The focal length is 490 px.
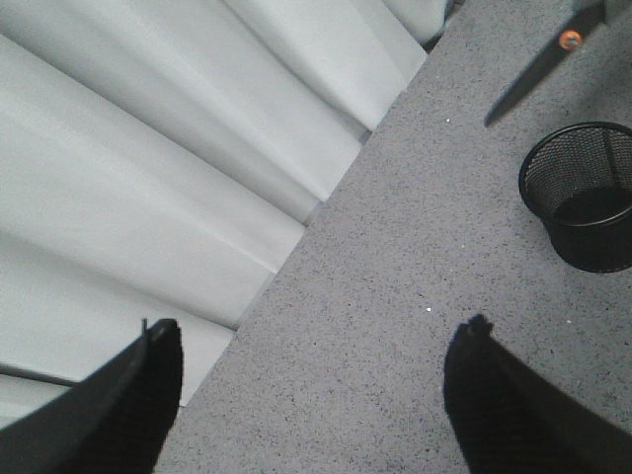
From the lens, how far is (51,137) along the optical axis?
1.287 ft

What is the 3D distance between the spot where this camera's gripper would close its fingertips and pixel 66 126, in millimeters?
356

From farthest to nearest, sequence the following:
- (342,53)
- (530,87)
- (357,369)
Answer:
(342,53) > (357,369) > (530,87)

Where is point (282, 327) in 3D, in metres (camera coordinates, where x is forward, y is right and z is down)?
(0.572, -0.040, 0.129)

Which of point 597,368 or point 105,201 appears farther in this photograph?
point 105,201

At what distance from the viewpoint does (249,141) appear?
520 millimetres

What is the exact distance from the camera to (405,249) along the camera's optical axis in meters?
0.530

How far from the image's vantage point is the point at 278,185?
23.23 inches

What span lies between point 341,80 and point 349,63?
2.1 centimetres

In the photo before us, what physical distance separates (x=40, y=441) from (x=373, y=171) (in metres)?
0.561

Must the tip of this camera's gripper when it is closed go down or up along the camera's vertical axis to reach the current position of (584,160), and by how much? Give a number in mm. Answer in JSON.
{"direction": "up", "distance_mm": 78}

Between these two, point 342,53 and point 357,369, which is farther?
point 342,53

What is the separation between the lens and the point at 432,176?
55.5 centimetres

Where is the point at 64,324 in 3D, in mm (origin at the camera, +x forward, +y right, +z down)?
(459, -236, 100)

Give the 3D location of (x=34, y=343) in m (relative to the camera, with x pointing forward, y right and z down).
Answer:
(0.446, -0.256, 0.114)

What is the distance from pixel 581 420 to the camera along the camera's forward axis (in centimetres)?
7.6

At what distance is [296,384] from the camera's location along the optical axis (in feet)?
1.721

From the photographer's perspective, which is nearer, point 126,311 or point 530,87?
point 530,87

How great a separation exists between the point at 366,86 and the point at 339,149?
83 millimetres

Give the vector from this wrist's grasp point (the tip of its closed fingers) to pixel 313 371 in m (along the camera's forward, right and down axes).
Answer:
(0.404, -0.003, 0.132)

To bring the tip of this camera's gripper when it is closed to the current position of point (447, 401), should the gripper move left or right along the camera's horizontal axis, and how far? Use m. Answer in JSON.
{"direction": "right", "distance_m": 0.031}

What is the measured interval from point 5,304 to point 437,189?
0.433 m

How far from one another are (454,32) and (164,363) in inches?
25.37

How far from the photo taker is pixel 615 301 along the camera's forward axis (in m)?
0.396

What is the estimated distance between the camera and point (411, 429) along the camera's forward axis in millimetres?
438

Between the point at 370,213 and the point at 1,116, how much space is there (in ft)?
1.229

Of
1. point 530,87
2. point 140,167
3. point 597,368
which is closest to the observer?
point 530,87
